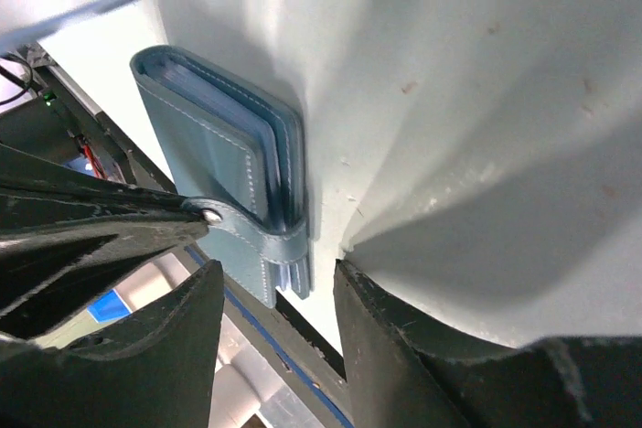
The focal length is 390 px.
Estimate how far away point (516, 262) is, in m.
0.087
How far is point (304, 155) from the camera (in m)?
0.126
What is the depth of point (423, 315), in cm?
9.2
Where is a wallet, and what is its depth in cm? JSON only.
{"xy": [230, 134], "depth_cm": 11.9}
